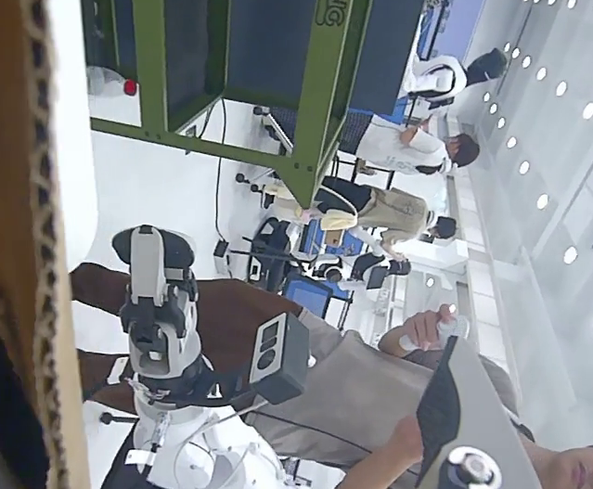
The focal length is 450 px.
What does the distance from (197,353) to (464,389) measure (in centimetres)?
28.5

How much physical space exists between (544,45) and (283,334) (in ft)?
27.717

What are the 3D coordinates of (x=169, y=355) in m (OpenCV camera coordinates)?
(-0.097, 0.085, 0.325)

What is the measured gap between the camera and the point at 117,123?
92.8 centimetres

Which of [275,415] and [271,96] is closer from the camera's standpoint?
[275,415]

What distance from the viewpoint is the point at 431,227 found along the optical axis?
393.5cm

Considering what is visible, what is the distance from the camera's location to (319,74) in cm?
79.8

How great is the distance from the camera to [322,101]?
81.9cm

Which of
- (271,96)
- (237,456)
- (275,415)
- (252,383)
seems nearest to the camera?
(252,383)

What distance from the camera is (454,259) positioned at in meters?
6.467

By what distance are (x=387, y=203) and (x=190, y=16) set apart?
9.452 ft

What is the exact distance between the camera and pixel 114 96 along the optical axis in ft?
4.029

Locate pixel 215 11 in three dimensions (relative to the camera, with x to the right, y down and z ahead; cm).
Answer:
(-19.1, -54.3, 110.1)

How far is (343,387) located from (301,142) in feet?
1.792

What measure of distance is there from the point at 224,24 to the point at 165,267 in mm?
961

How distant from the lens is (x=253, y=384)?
1.037 ft

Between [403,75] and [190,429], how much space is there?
3.599ft

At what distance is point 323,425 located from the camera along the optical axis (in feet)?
3.212

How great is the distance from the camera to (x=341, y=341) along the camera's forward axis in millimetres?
1080

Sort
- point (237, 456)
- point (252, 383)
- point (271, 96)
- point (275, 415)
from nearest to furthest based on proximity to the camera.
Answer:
point (252, 383), point (237, 456), point (275, 415), point (271, 96)

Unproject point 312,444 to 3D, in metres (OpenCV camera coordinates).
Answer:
(0.042, 0.456, 0.974)

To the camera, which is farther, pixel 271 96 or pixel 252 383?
pixel 271 96
